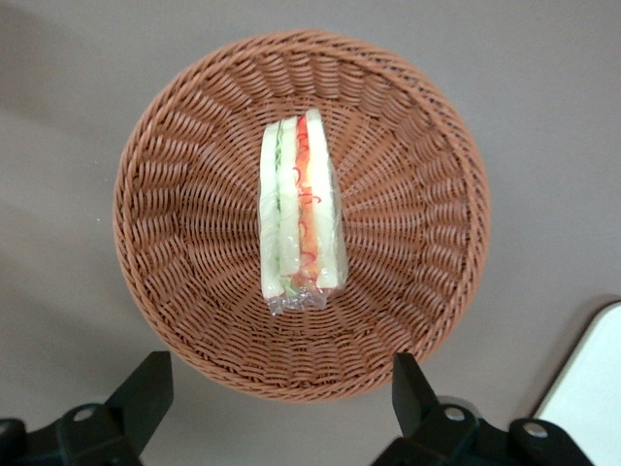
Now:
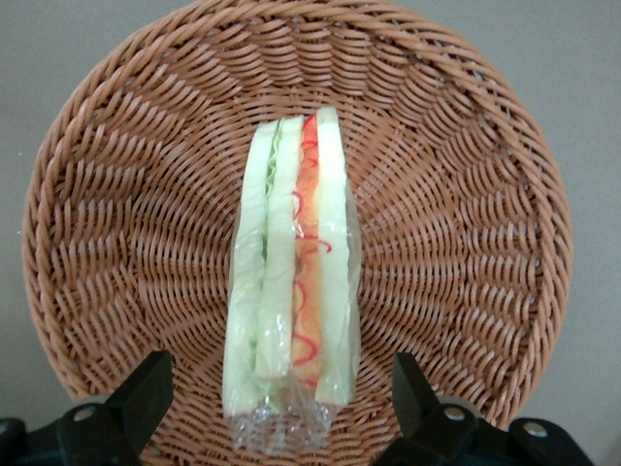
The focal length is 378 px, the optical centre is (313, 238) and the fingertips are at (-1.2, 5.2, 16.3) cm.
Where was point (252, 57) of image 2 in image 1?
[258, 79]
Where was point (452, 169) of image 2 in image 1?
[407, 144]
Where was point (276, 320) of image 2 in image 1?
[289, 242]
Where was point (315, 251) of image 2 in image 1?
[311, 202]
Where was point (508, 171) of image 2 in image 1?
[440, 142]
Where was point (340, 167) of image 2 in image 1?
[323, 149]
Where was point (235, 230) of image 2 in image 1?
[257, 197]
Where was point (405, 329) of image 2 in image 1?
[384, 265]
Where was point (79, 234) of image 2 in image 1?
[148, 213]
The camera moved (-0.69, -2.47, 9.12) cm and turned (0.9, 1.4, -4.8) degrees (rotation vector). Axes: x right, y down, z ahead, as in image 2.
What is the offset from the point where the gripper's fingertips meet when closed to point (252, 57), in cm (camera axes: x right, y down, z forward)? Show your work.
In image 1: (258, 79)
Lens distortion: small
Without the rotation = (258, 79) rotated by (-0.9, -1.4, 4.8) degrees = (262, 81)
Parallax in y = 81 - 57 = 24 px
Pixels from centre = 81 - 238 = -157 px
Depth = (focal length * move down - pixels from centre * move ahead) / parallax = (378 * (-2.47) - (-157) * 9.12) / 24 = (-933.66 - (-1431.84)) / 24 = 498.18 / 24 = 20.8 cm
Right of the camera = (x - centre x) * depth / focal length = (252 - 313) * 20.8 / 378 = -3.4 cm
Down from the camera = (y - centre y) * depth / focal length = (57 - 238) * 20.8 / 378 = -10.0 cm
From the fingertips = (right, down, depth) - fingertips = (-3.4, -10.0, 20.8) - (-1.2, 5.2, 16.3) = (-2.2, -15.2, 4.5) cm
Between the fingers? no
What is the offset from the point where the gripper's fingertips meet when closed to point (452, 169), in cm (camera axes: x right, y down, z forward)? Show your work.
In image 1: (407, 144)
Lens distortion: small
Without the rotation = (407, 144) rotated by (-0.9, -1.4, 4.8) degrees = (404, 159)
Parallax in x = 404 - 452 = -48 px
Pixels from centre = 404 - 313 = 91 px
Depth = (focal length * move right - pixels from centre * move ahead) / parallax = (378 * (-0.69) - 91 * 9.12) / (-48) = (-260.82 - 829.92) / (-48) = -1090.74 / (-48) = 22.7 cm
Right of the camera = (x - centre x) * depth / focal length = (452 - 313) * 22.7 / 378 = 8.3 cm
Down from the camera = (y - centre y) * depth / focal length = (169 - 238) * 22.7 / 378 = -4.1 cm
From the fingertips = (right, down, depth) - fingertips = (8.3, -4.1, 22.7) - (-1.2, 5.2, 16.3) = (9.5, -9.3, 6.4) cm
Between the fingers? no
